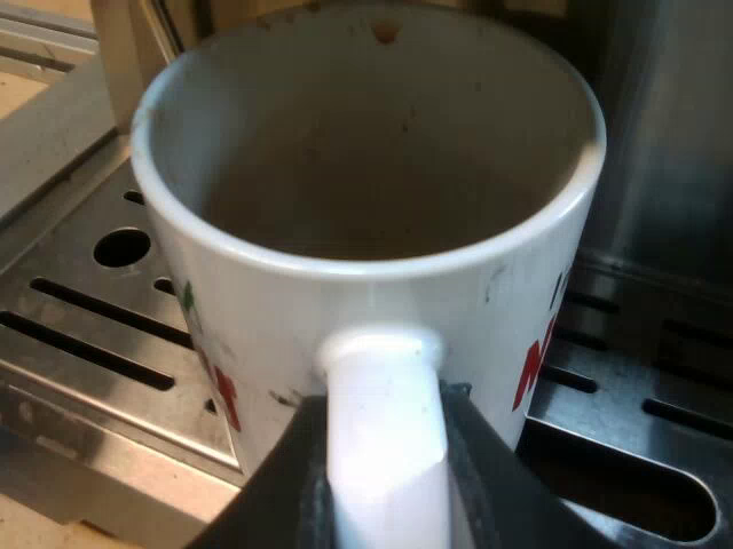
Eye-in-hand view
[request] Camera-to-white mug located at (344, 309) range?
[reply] Looks like 105 millimetres.
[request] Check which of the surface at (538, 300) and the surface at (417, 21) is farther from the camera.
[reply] The surface at (417, 21), by depth.
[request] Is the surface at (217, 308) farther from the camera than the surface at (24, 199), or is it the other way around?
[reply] I think the surface at (24, 199).
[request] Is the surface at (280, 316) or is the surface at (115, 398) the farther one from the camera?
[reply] The surface at (115, 398) is further.
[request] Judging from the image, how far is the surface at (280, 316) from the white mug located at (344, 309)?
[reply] Roughly 11 millimetres.
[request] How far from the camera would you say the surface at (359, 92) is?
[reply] The camera is 171 millimetres from the surface at (359, 92).
